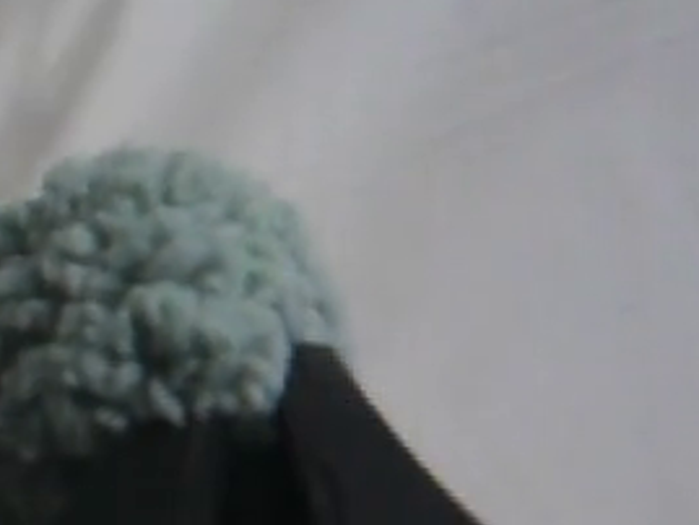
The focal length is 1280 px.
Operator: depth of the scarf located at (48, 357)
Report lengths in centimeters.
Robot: 10.3
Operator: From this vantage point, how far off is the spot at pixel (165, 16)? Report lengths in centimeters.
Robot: 76.3
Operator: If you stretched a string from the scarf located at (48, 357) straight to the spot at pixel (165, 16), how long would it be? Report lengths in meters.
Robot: 0.683
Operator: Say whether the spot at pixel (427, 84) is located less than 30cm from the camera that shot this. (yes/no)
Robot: no
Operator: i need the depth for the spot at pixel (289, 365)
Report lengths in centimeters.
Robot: 11.2
